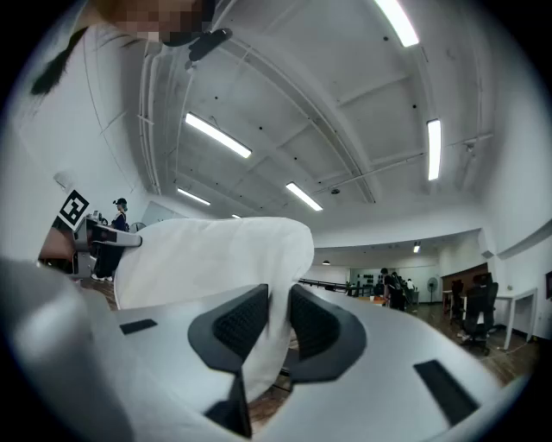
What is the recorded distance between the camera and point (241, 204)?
17.726 ft

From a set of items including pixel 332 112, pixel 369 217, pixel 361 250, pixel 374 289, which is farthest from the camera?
pixel 361 250

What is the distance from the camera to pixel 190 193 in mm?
3967

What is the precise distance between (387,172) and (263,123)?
2.918m

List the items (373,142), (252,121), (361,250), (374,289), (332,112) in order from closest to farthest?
(332,112)
(373,142)
(252,121)
(374,289)
(361,250)

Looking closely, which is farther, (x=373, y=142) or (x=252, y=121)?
(x=252, y=121)

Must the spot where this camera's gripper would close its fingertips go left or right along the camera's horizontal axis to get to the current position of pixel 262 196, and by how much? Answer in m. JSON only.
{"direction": "left", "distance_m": 0.620}

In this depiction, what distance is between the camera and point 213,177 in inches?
170.19

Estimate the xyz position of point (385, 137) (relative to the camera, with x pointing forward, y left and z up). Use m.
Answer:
(1.725, -1.922, 1.527)

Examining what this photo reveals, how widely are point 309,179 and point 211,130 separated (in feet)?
8.330

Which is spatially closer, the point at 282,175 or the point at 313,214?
the point at 282,175

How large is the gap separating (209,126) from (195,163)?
2824mm

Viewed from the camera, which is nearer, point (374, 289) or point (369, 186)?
point (369, 186)

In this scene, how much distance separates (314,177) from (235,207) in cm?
401.9

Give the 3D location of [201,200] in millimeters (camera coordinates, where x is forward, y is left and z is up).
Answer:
(4203, 2745, 754)

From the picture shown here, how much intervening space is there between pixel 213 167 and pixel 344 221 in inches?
179.92

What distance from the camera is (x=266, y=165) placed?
134.11 inches

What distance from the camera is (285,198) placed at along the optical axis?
4801 mm

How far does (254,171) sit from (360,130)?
293.1 cm

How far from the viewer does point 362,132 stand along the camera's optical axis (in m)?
1.821

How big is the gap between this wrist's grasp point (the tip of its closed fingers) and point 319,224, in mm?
4656

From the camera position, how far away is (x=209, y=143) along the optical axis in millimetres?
2948

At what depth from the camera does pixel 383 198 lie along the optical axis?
3.085 m

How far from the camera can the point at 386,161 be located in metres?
2.100

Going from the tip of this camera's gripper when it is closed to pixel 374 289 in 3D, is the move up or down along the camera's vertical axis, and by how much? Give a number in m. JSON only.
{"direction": "down", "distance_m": 2.391}

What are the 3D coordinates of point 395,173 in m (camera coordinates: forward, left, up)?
(2.294, -2.667, 1.120)

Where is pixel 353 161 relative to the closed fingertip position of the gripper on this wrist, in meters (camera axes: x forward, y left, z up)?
(2.165, -1.495, 1.275)
